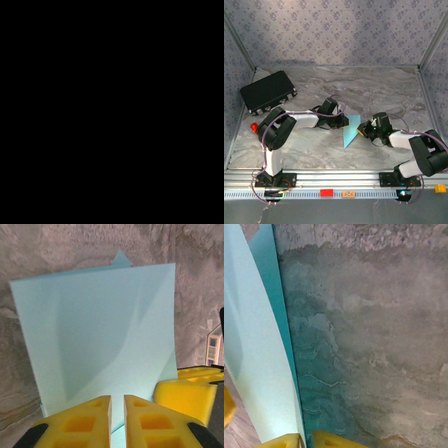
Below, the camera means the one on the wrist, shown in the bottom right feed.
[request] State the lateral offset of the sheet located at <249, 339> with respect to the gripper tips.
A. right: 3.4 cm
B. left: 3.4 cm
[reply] B.
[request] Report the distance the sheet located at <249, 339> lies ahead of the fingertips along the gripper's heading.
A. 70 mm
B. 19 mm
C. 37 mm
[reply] A.
